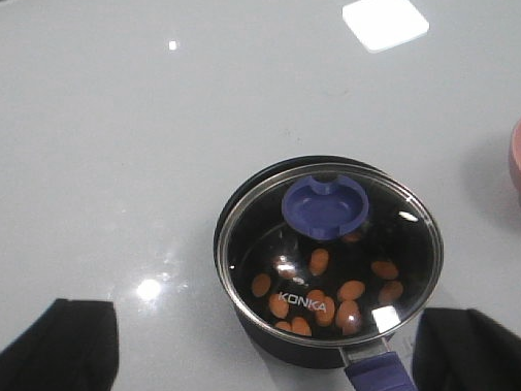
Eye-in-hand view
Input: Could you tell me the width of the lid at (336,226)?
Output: 0.171 m
